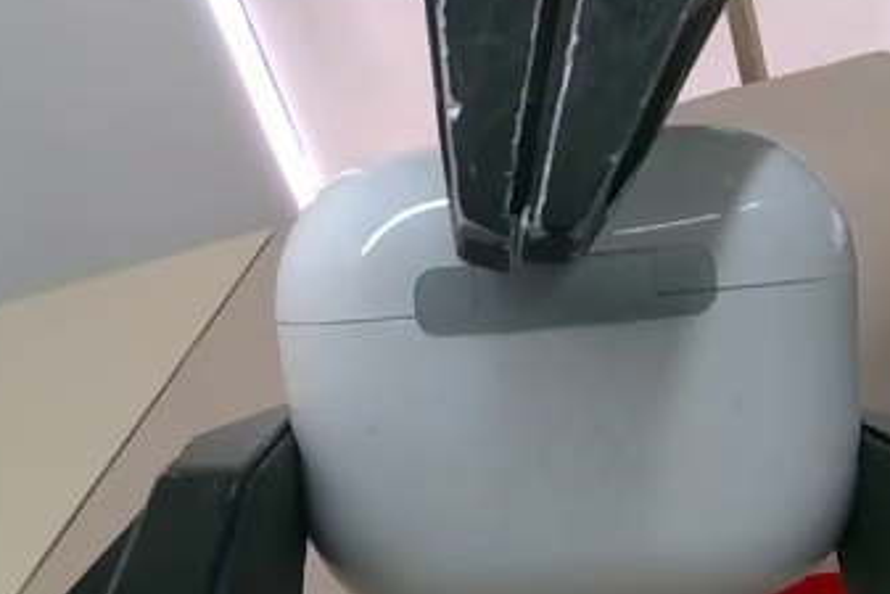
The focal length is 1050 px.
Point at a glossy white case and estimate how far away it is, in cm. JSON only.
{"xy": [658, 463], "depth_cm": 9.0}
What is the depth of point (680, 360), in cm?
8.7
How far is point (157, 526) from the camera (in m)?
0.075
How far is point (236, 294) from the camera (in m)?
0.625
